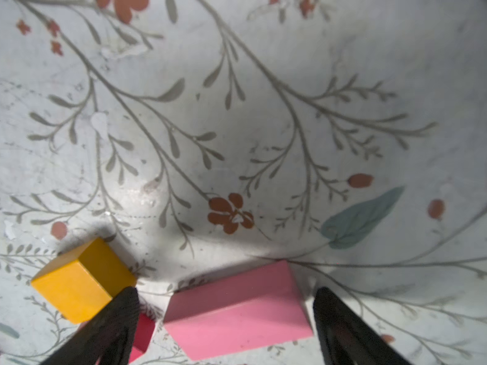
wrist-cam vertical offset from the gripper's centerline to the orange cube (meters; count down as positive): -0.017
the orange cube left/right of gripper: left
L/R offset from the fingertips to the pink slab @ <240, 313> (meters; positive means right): 0.007
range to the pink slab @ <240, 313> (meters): 0.086
